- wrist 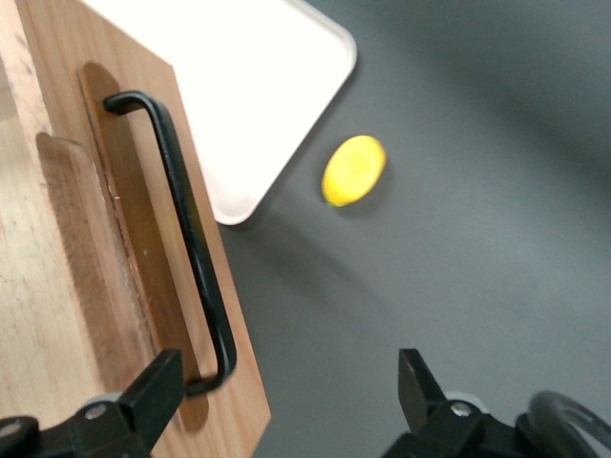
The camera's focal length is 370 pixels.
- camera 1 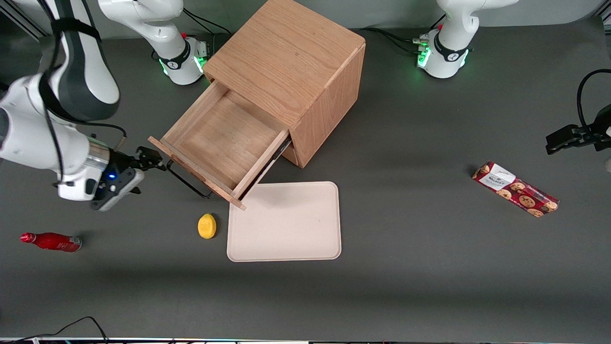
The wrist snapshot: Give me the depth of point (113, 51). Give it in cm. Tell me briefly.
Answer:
20.1cm or so.
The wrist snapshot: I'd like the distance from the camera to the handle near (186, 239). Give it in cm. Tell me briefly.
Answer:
Estimated at 17.4cm.
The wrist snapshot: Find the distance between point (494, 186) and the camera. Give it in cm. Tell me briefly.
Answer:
Looks like 40.7cm.
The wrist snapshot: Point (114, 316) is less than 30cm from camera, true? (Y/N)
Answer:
Y
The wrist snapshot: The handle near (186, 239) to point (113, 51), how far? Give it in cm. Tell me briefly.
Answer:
The distance is about 11.7cm.
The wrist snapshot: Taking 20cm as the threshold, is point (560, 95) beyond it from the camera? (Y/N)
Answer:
Y
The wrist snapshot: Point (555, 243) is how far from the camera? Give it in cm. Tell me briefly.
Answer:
Looks like 40.1cm.
